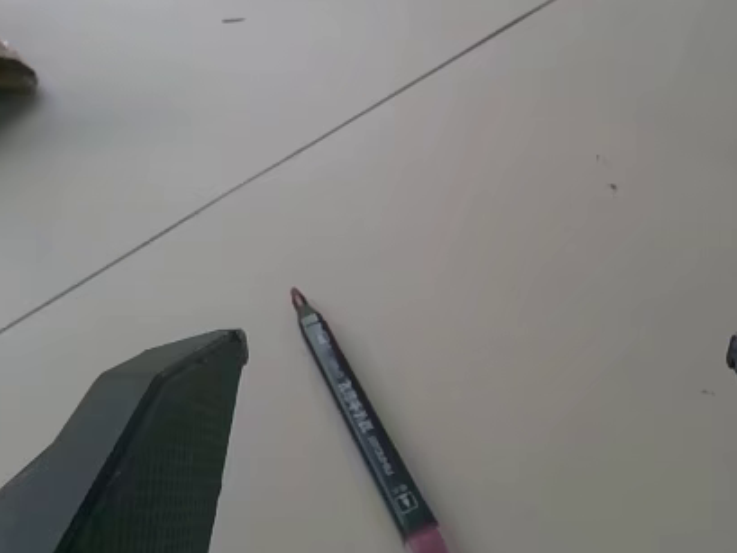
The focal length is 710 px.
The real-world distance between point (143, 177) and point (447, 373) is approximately 16.2 centimetres.
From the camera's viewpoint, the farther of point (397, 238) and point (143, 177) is point (143, 177).
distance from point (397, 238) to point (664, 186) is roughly 10.2 centimetres
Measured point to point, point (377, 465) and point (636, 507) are 7.0 centimetres apart.
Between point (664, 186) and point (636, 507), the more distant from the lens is point (664, 186).
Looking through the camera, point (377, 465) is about 19.4 centimetres away.
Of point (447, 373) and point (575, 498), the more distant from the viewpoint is point (447, 373).
